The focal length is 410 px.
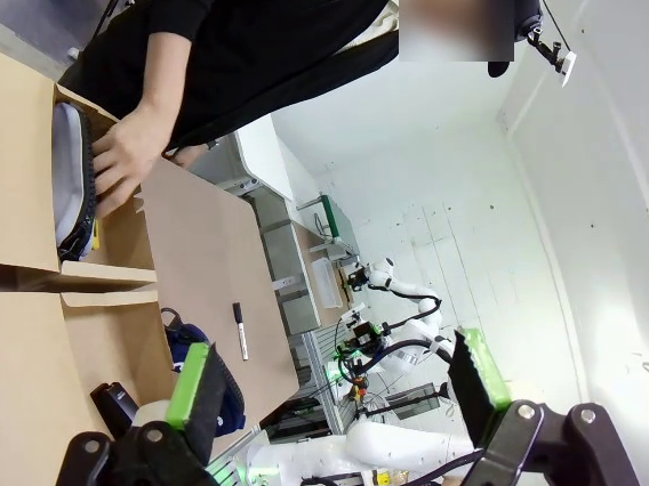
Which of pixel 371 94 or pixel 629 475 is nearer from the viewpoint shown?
pixel 629 475

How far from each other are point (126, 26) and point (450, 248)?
3.045m

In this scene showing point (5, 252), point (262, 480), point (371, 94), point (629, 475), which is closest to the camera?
point (629, 475)

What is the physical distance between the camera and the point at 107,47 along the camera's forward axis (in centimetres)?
64.5

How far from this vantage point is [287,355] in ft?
3.896

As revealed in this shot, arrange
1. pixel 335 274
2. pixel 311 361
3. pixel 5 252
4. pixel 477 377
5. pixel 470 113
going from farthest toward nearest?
pixel 470 113, pixel 335 274, pixel 311 361, pixel 5 252, pixel 477 377

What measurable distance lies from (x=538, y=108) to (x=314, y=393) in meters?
2.589

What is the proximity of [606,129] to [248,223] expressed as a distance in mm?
2231

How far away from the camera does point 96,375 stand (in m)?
0.466

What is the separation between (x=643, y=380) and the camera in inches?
82.50

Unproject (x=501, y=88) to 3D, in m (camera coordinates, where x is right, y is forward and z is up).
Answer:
(1.465, 3.056, 1.275)

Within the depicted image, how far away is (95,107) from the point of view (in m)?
0.483

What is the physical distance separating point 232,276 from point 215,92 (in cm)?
44.2

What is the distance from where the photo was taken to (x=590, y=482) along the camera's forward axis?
69 millimetres

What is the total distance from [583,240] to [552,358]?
1.050m

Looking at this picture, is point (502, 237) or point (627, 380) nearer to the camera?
point (627, 380)

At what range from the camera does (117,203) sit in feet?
1.597

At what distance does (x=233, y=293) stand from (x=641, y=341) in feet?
8.623

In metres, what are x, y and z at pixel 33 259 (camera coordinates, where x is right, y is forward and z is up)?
(-0.281, 0.332, -0.017)

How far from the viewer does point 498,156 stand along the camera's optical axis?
11.132 feet

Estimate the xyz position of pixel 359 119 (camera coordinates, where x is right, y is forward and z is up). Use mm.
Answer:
(267, 3048, 941)

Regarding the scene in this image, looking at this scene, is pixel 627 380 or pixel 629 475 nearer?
pixel 629 475

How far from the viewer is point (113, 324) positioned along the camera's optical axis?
53.4 centimetres
